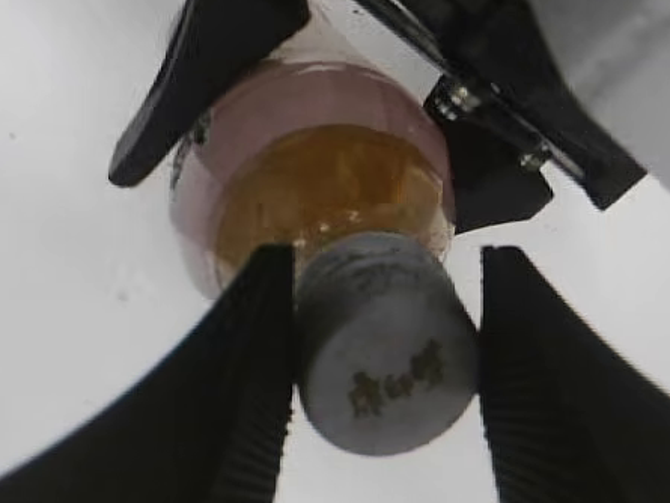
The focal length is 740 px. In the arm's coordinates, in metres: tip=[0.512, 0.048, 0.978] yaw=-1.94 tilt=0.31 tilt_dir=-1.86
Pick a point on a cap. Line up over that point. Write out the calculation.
Cap: at (387, 368)
Where the gripper would land: (390, 306)
Gap right in the image: about -0.004 m
Gap up in the image: about -0.004 m
Image right, in the arm's axes = (cos(yaw), sin(yaw)) = (cos(-1.94), sin(-1.94)) = (-0.361, -0.933)
Image up, in the arm's axes = (-sin(yaw), cos(yaw)) = (0.933, -0.361)
Move = gap right * image right + gap up * image up = -0.004 * (-0.361, -0.933) + (-0.004) * (0.933, -0.361) = (-0.002, 0.005) m
New position = tip + move = (0.512, 0.048) + (-0.002, 0.005) = (0.510, 0.053) m
Distance to move = sqrt((-0.002)^2 + 0.005^2) = 0.005 m
Lined up before moving (within 0.02 m)? 0.005 < 0.02, so yes
